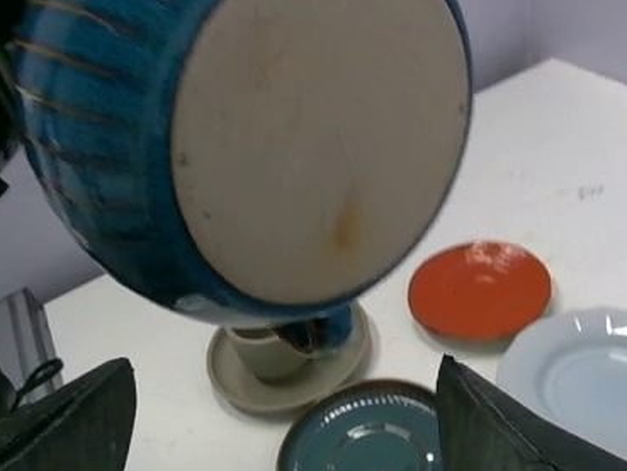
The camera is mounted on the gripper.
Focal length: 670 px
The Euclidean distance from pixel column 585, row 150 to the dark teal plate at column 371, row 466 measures 42.8 centimeters.
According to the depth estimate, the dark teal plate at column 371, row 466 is 46.2 centimeters from the camera.
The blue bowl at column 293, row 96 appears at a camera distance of 10.8 centimeters.
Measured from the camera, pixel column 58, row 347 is 66.1 centimeters away.
